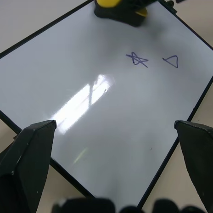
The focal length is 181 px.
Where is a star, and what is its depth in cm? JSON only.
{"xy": [138, 59], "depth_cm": 22.5}
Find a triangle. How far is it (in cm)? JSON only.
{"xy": [170, 61], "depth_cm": 24.2}
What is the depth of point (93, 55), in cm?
20.5
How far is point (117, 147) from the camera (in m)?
0.178
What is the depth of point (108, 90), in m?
0.197
